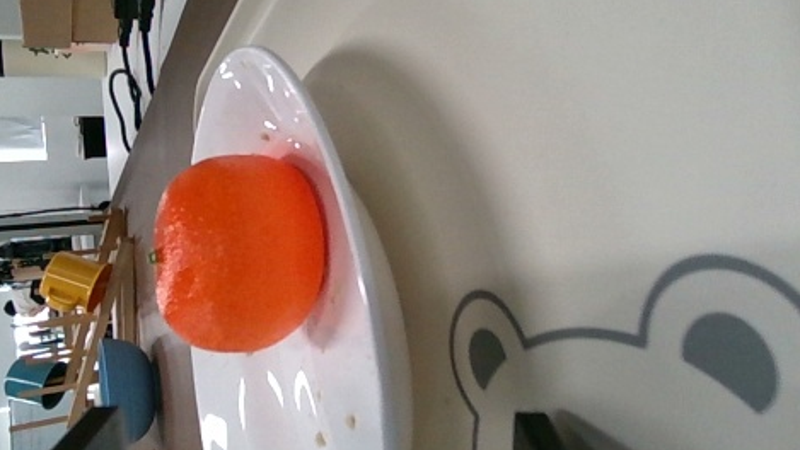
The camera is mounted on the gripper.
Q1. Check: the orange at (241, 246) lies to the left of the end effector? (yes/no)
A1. yes

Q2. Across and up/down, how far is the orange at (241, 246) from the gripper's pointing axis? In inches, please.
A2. The alignment correction needed for the orange at (241, 246) in the tool frame is 1.2 in to the left and 1.3 in up.

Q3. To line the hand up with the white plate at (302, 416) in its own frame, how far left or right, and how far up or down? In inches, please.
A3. Go 0.6 in to the left and 2.0 in down.

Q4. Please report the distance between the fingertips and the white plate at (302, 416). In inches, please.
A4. The white plate at (302, 416) is 4.8 in away.

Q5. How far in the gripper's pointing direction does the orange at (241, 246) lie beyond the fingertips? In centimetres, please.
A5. 5.8 cm.

